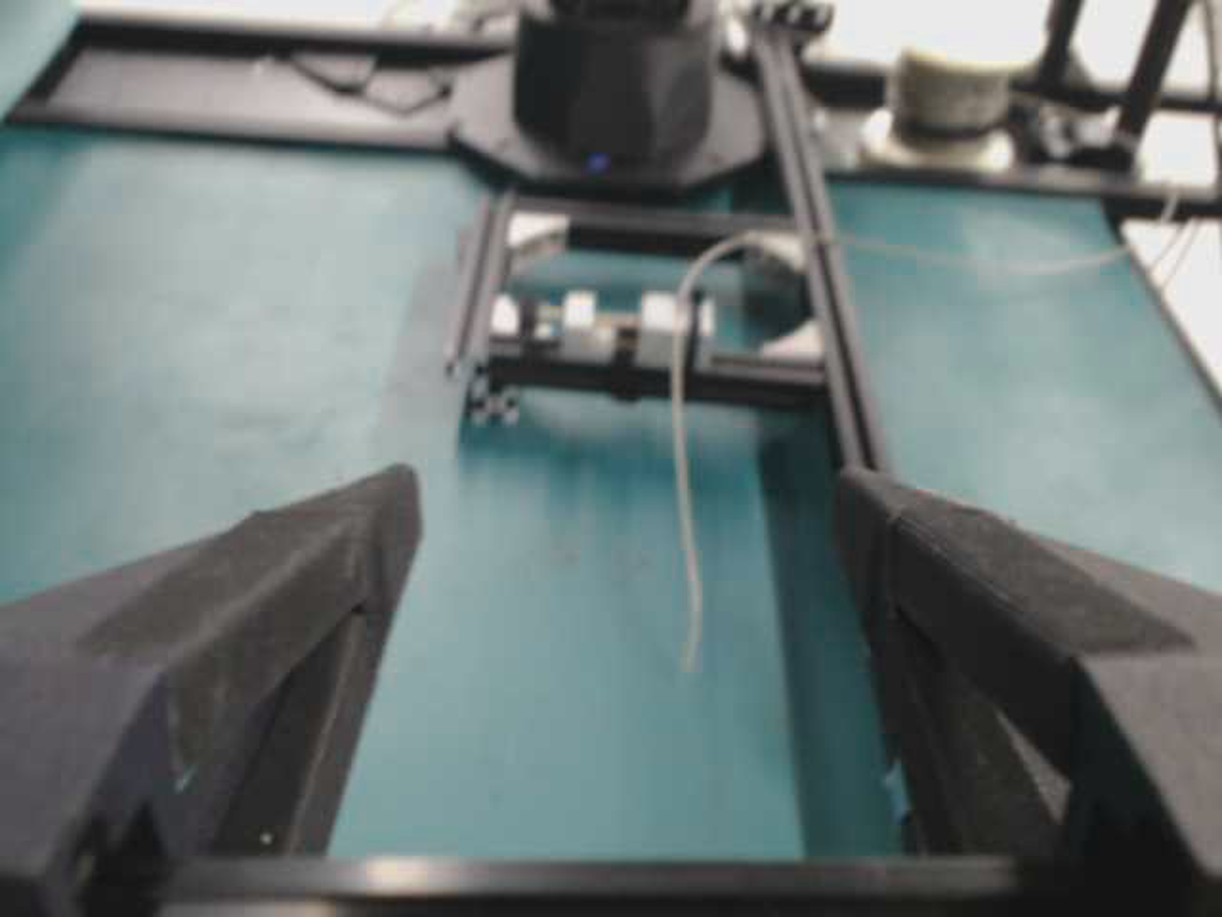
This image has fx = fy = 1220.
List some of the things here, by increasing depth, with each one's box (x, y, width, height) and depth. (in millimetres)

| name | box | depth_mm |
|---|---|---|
| black metal frame | [447, 193, 378, 218] | 546 |
| white cable | [821, 233, 307, 44] | 703 |
| beige cylindrical spool | [888, 48, 126, 88] | 766 |

